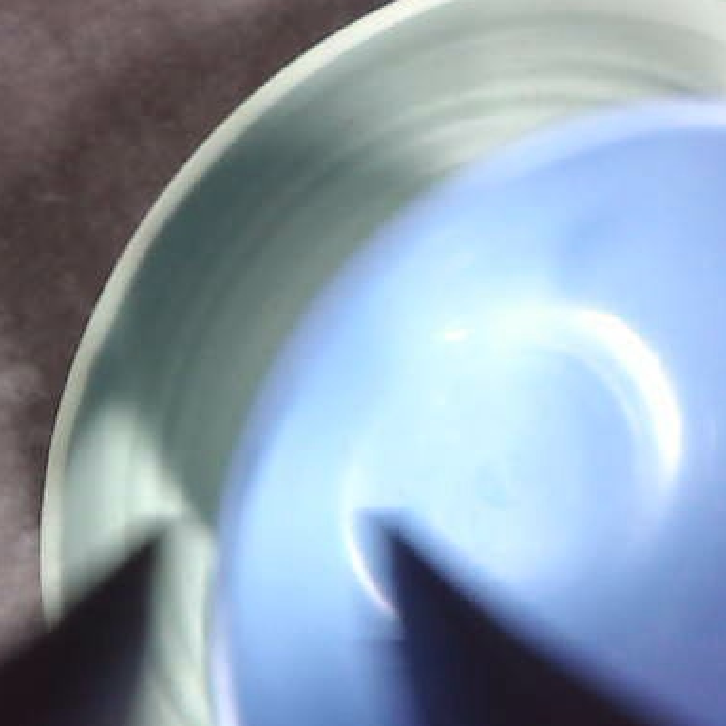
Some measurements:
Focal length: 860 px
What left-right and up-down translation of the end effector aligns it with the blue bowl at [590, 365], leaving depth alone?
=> The move is 6.1 centimeters right and 0.5 centimeters up.
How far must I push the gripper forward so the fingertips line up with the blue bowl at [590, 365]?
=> 5.2 centimeters in the pointing direction.
